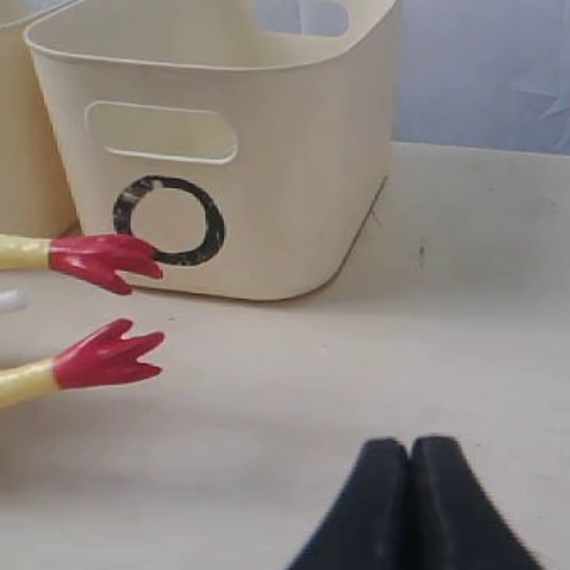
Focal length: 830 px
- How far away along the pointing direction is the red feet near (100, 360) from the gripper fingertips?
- 7.9 in.
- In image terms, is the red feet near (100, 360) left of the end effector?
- Yep.
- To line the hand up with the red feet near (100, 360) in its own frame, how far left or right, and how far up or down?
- Left 4.7 in, then down 3.0 in.
